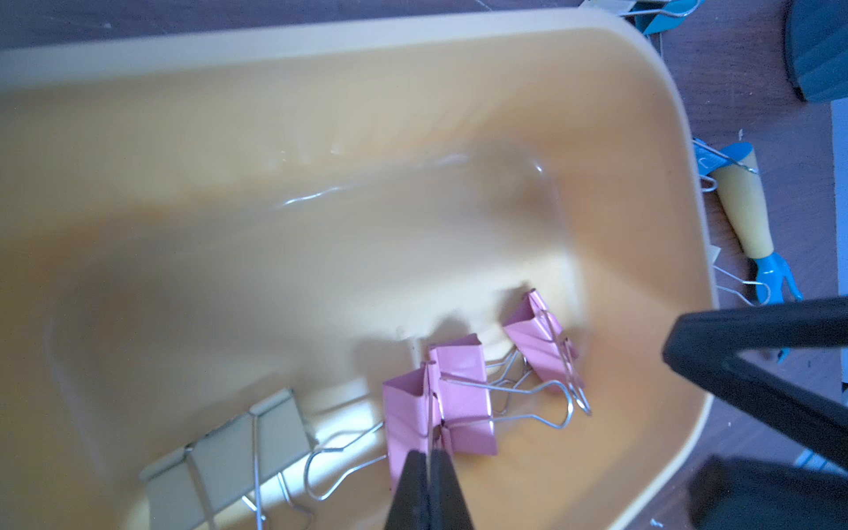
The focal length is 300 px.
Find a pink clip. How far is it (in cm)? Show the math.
Position in the image: (457, 361)
Opposite edges: (451, 341), (472, 452)
Span in the image = √((472 - 451)² + (452 - 341)²) = 113 px
True span ≈ 5.2 cm
Depth = focal length × true span / span in the image = 300 × 5.2 / 113 = 13.8 cm
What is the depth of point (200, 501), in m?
0.103
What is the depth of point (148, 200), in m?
0.089
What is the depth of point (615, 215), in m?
0.155
